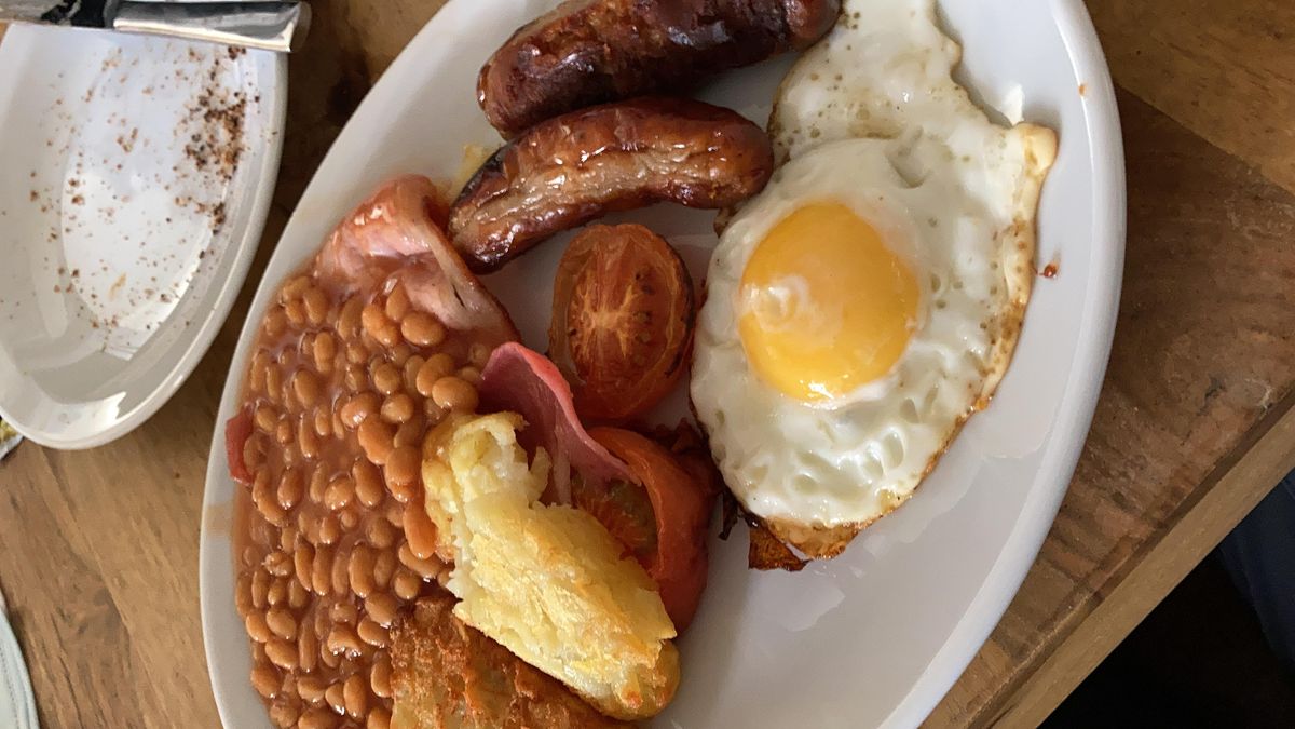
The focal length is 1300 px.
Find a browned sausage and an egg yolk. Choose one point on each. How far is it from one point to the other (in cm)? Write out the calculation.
Browned sausage: pixel (604, 173), depth ≈ 35.9 cm
Egg yolk: pixel (823, 304), depth ≈ 33.1 cm
Difference across the image ≈ 6.8 cm
Depth difference = 35.9 − 33.1 = 2.8 cm
Distance = √(difference across the image² + depth difference²) = √(6.8² + 2.8²) = 7.4 cm
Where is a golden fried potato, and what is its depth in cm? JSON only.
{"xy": [544, 571], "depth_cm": 34.5}
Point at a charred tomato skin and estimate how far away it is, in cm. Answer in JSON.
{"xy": [622, 321], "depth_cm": 36.7}
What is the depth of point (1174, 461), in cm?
31.7
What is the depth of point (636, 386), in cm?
37.1
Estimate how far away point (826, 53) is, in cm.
35.7
